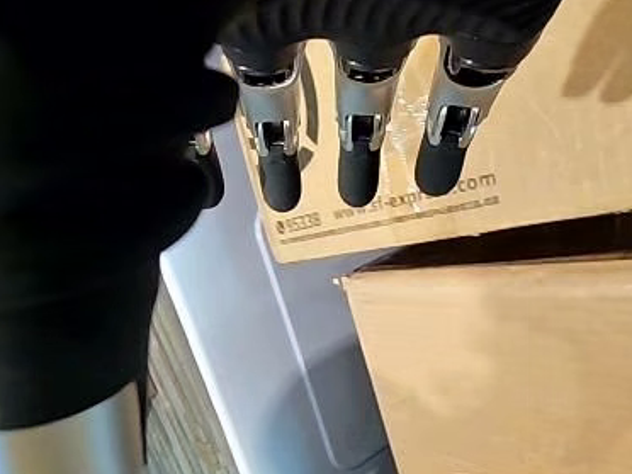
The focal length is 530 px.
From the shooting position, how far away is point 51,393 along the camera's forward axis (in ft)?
0.20

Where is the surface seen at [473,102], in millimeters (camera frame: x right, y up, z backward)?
(37, 32, -130)

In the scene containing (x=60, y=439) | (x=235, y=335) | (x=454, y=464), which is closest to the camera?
(x=60, y=439)

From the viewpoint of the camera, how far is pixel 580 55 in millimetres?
203

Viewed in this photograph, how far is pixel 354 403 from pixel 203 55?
0.41 m

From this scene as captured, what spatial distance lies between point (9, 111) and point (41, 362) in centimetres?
2.8

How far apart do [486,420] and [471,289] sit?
0.09 metres

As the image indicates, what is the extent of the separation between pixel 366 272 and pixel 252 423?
0.15 m

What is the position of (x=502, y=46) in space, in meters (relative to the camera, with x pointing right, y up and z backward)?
(0.035, 0.035, -0.103)

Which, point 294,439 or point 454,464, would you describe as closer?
point 454,464

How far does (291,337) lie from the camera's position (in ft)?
1.35

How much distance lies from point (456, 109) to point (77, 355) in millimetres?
105

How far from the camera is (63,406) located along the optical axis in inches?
2.48

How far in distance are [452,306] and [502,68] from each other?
8.24 inches

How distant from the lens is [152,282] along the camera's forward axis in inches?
2.63

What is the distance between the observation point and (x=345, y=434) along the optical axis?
0.44 metres

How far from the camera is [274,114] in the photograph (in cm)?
13.9

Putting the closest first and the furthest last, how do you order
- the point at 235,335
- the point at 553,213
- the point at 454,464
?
the point at 553,213
the point at 454,464
the point at 235,335

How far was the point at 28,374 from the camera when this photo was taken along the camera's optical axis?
0.06 metres

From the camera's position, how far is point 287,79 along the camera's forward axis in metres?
0.13

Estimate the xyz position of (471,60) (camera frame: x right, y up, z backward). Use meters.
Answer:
(0.032, 0.036, -0.114)

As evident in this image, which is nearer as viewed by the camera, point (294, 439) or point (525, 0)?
point (525, 0)

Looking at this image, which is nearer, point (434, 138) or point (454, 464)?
point (434, 138)
